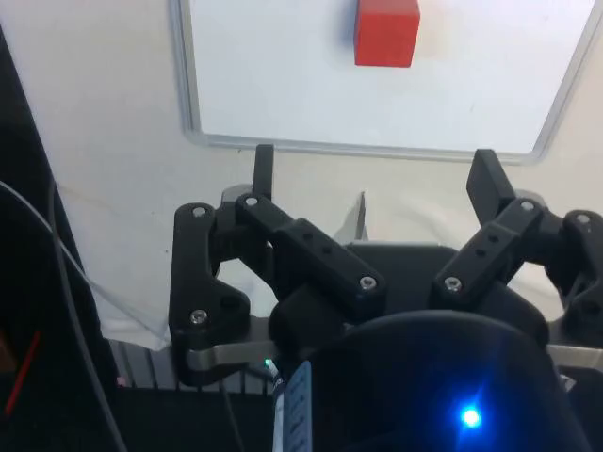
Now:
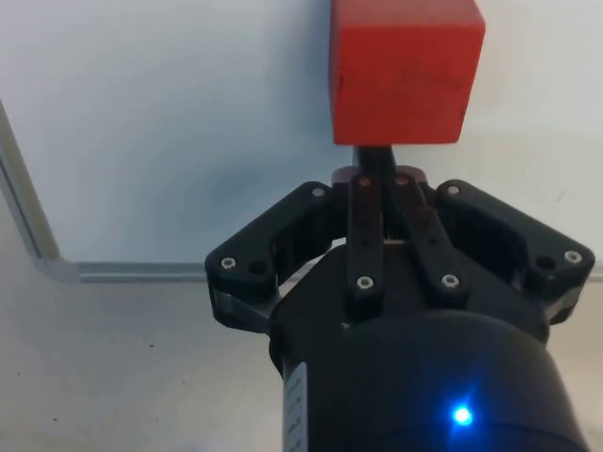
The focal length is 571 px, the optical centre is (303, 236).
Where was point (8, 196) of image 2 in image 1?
[182, 90]
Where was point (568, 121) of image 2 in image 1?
[475, 63]
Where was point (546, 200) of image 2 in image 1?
[466, 109]
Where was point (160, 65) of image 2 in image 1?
[274, 23]
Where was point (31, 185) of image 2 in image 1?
[196, 85]
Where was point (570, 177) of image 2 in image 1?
[478, 96]
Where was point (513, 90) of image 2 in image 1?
[446, 45]
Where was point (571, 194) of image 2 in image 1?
[479, 106]
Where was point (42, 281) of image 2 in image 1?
[184, 147]
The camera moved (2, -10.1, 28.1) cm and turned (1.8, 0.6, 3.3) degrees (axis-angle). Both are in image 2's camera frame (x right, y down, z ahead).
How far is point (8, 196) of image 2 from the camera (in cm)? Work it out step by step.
Same point in image 1: (182, 90)
Lens distortion: small
With the camera's turn undone = (182, 90) rotated by (-1.8, -0.6, -3.3) degrees = (169, 116)
Parallax in x = 169 - 8 = 161 px
Pixels from centre = 169 - 303 = -134 px
Depth = (focal length × move right - pixels from centre × move ahead) / parallax = (571 × 2 - (-134) × 28.1) / 161 = (1142 - (-3765.4)) / 161 = 4907.4 / 161 = 30.5 cm
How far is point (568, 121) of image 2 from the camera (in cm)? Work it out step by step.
Same point in image 1: (475, 63)
Lens distortion: small
With the camera's turn undone = (475, 63) rotated by (-1.8, -0.6, -3.3) degrees = (457, 74)
Parallax in x = 457 - 568 = -111 px
Pixels from centre = 457 - 303 = 154 px
Depth = (focal length × move right - pixels from centre × move ahead) / parallax = (571 × 2 - 154 × 28.1) / (-111) = (1142 - 4327.4) / (-111) = -3185.4 / (-111) = 28.7 cm
